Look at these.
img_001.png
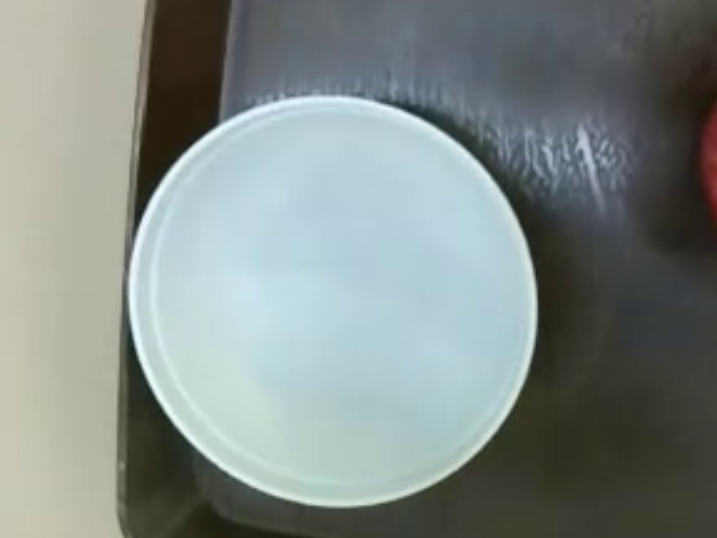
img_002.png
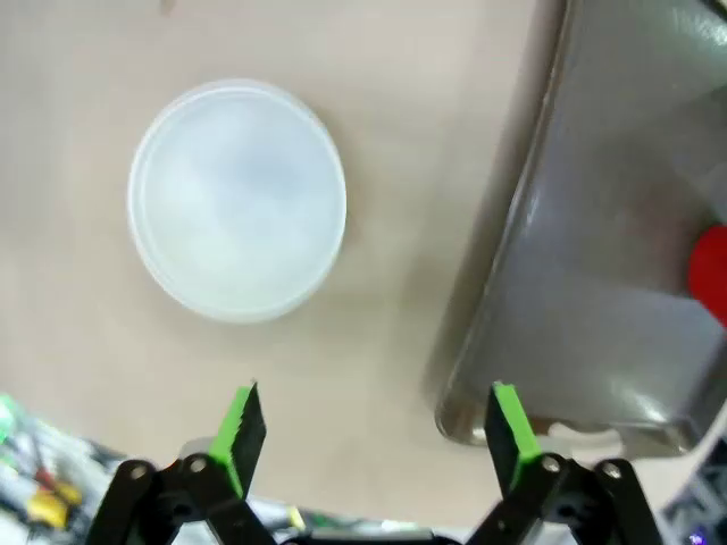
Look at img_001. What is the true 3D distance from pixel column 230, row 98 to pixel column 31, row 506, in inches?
7.0 inches
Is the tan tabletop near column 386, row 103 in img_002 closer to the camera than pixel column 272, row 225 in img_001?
yes
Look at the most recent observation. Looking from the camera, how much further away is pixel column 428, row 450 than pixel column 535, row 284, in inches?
1.9 inches
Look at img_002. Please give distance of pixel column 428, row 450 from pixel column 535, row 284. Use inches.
5.9 inches
